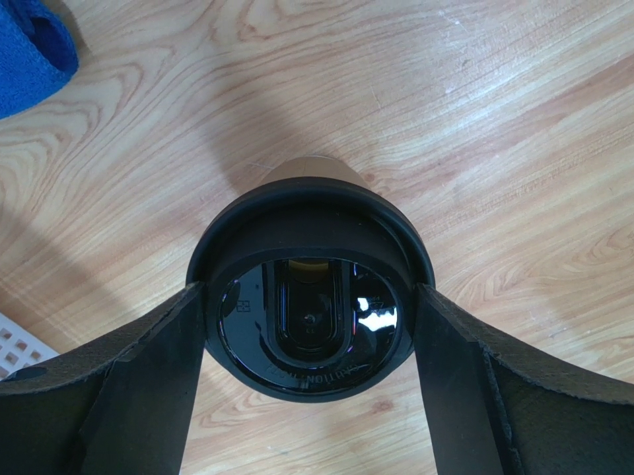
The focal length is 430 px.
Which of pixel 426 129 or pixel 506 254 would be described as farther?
pixel 506 254

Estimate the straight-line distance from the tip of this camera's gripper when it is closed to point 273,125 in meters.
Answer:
0.10

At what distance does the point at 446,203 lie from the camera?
240 mm

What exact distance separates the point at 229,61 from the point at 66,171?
0.344 ft

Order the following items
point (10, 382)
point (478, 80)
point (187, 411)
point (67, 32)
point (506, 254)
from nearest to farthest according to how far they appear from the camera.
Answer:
point (10, 382)
point (187, 411)
point (67, 32)
point (478, 80)
point (506, 254)

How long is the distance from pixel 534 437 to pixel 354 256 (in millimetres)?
66

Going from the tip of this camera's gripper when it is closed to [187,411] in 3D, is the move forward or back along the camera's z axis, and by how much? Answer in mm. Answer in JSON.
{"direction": "back", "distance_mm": 28}

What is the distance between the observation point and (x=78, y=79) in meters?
0.20

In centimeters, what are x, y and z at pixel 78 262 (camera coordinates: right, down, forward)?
(-13.9, 1.5, 24.8)

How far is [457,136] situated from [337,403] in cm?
20.3

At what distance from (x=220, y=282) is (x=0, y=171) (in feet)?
0.56

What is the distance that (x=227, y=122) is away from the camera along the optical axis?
21.4 centimetres

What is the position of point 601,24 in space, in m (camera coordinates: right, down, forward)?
(0.133, -0.099, 0.200)

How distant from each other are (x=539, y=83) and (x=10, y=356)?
31.5cm

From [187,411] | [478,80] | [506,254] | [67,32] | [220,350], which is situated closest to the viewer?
[187,411]

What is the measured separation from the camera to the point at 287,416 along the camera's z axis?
1.036 ft

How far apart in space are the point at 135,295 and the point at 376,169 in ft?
0.53

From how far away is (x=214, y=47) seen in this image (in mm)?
198

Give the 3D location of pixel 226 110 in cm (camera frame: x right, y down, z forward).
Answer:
(-4.5, -6.3, 21.2)

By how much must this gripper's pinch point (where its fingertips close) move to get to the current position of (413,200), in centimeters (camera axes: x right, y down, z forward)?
(5.5, -4.1, 9.0)

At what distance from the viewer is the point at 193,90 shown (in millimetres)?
207

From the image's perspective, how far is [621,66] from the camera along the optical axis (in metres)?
0.21

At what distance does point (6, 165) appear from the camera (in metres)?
0.22

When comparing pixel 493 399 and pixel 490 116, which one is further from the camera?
pixel 490 116

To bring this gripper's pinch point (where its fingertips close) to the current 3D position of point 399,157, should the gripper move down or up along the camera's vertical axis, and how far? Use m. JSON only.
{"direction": "up", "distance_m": 0.063}

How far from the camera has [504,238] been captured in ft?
0.83
